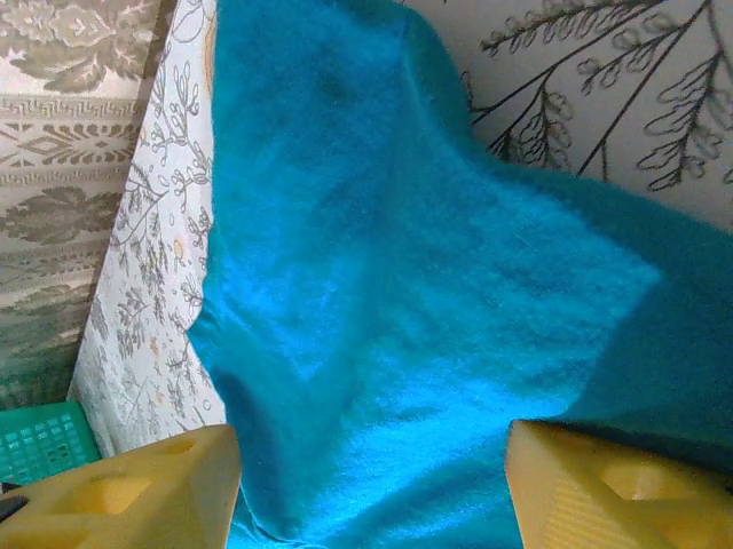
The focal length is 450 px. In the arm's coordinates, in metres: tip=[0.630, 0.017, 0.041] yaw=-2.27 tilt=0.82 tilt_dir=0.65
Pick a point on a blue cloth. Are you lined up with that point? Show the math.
Blue cloth: at (414, 294)
Going straight down, the gripper lands at: (413, 420)
Error right in the image ≈ -0.001 m
Error up in the image ≈ 0.031 m
Image right, in the arm's axes = (cos(yaw), sin(yaw)) = (cos(-2.27), sin(-2.27)) = (-0.644, -0.765)
Image up, in the arm's axes = (-sin(yaw), cos(yaw)) = (0.765, -0.644)
Move = error right * image right + error up * image up = -0.001 * (-0.644, -0.765) + 0.031 * (0.765, -0.644) = (0.024, -0.019) m
Target = tip + move = (0.630, 0.017) + (0.024, -0.019) = (0.654, -0.002) m
Distance to move = sqrt(0.024^2 + (-0.019)^2) = 0.031 m
Lined up (within 0.02 m)? 0.031 >= 0.02, so no
